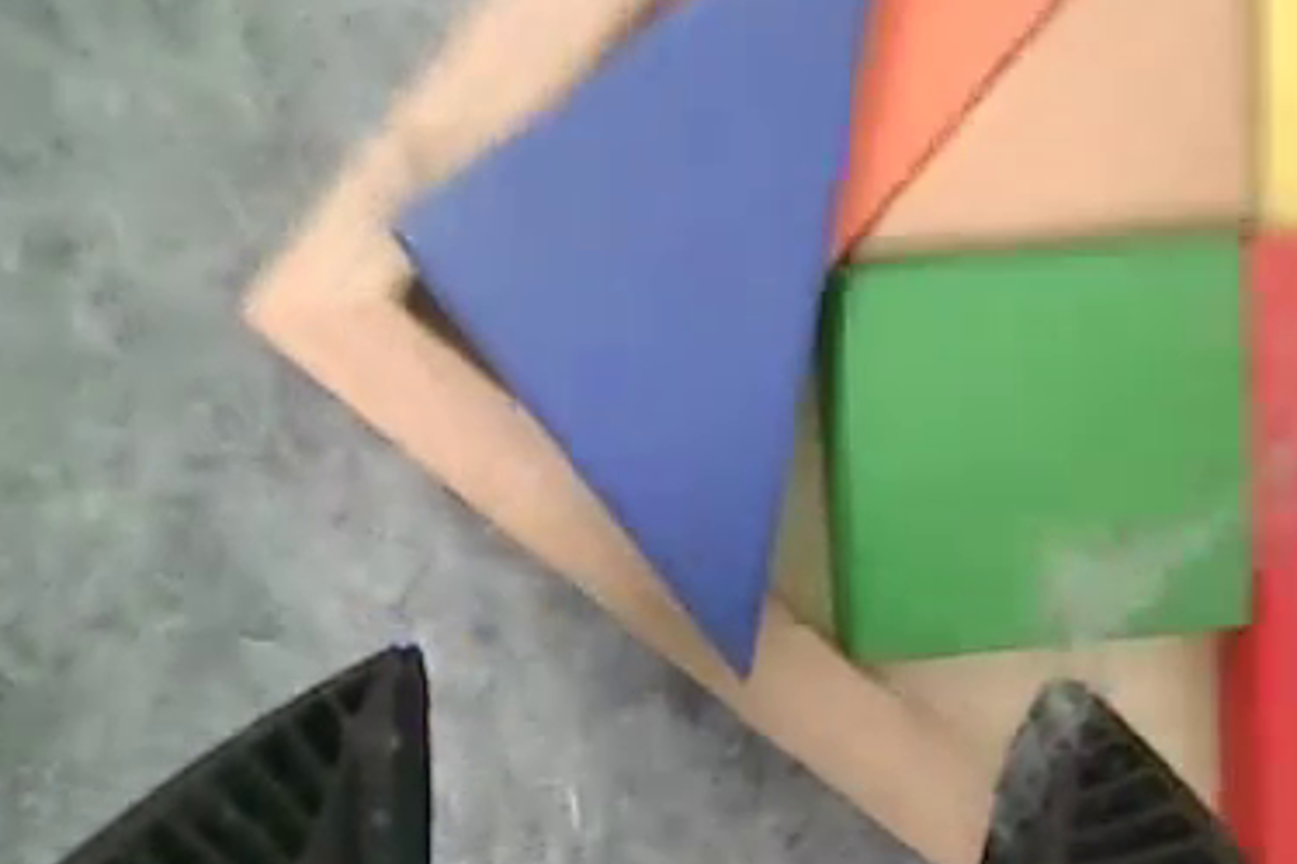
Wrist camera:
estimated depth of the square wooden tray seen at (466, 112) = 5 inches
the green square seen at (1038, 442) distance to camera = 5 inches
